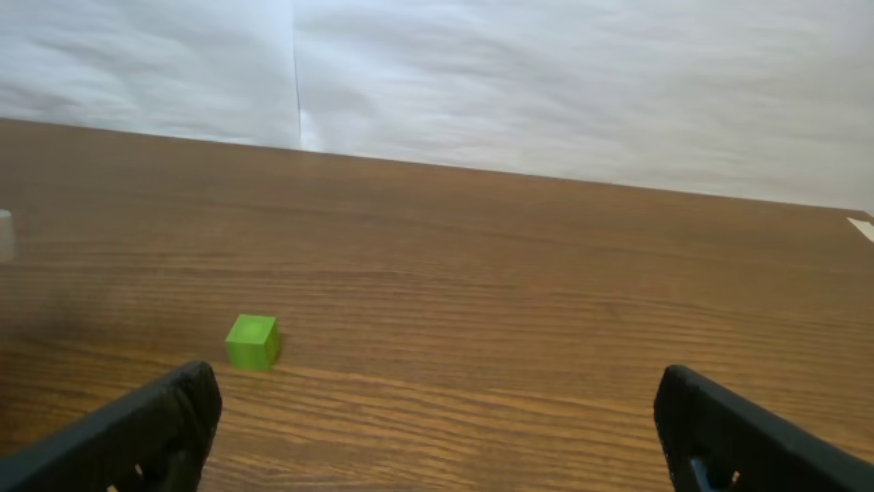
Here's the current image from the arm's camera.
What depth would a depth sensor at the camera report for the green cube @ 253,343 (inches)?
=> Maybe 11.7in.
